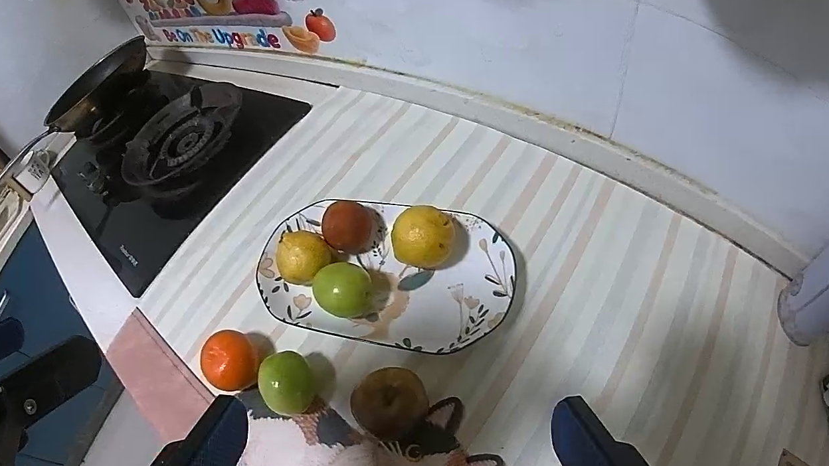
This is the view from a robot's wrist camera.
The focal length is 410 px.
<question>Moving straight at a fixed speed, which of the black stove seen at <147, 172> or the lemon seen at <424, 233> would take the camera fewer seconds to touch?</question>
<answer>the lemon</answer>
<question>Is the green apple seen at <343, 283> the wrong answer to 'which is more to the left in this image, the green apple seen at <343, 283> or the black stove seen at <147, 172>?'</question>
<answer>yes</answer>
